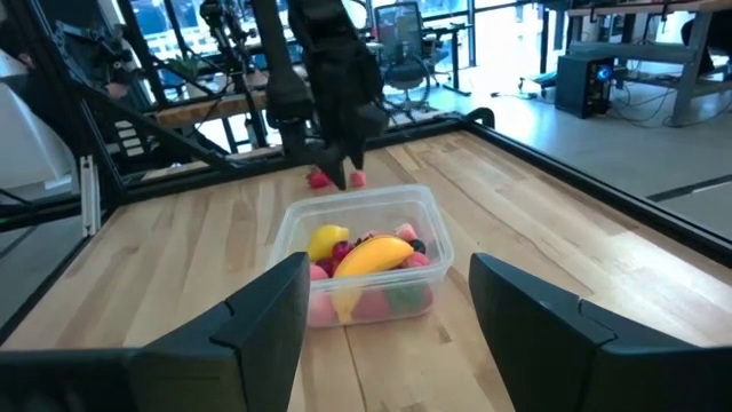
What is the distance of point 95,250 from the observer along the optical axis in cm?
56.9

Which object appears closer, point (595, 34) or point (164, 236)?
point (164, 236)

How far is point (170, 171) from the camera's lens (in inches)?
32.23

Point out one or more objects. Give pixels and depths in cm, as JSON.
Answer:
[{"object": "yellow lemon", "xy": [328, 242], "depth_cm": 41.8}]

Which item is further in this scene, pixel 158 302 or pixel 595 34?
pixel 595 34

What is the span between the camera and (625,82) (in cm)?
341.8

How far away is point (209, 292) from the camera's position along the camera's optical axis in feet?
1.405

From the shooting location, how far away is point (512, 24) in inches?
154.01

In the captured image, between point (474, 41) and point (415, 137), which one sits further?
point (474, 41)

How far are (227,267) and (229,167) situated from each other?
13.28 inches

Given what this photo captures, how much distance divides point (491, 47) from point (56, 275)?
14.187 feet

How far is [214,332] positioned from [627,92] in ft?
13.990

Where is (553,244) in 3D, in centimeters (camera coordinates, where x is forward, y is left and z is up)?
(41.4, -21.1, -4.2)

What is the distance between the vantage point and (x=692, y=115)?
8.888 ft

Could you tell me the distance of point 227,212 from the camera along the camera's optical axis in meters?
0.619

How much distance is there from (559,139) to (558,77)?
864mm

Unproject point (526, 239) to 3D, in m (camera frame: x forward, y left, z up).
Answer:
(0.430, -0.188, -0.038)

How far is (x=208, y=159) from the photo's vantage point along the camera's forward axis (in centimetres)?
73.8
